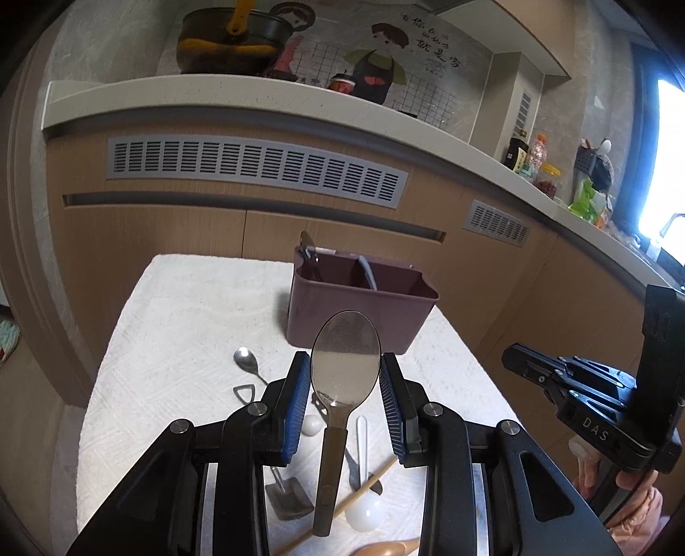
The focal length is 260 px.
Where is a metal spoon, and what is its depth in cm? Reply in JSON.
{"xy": [355, 365], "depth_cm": 11.7}
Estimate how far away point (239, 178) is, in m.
0.40
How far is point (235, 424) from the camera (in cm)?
6.5
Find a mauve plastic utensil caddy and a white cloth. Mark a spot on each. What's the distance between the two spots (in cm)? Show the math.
Mauve plastic utensil caddy: pixel (398, 307), depth: about 31.9 cm
White cloth: pixel (167, 365), depth: about 24.4 cm
Gap in the image plane: about 27.7 cm
Depth gap = 31.9 - 24.4 = 7.5 cm
Straight-line distance = sqrt(gap in the image plane^2 + depth gap^2) = sqrt(27.7^2 + 7.5^2) = 28.7 cm
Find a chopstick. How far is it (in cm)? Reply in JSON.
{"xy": [343, 506], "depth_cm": 17.5}
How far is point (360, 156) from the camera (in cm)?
43.7
